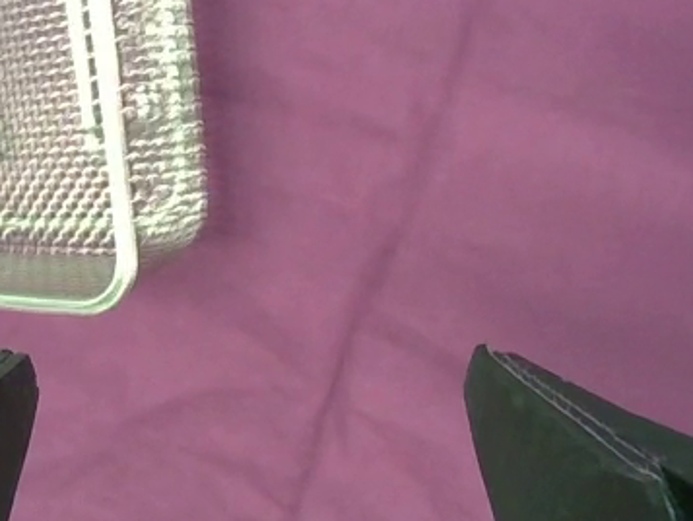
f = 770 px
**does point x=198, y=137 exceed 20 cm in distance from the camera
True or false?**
true

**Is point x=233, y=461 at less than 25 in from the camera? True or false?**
true

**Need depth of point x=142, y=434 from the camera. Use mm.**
369 mm

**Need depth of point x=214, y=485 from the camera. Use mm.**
358 mm

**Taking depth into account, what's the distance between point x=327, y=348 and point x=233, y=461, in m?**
0.078 m

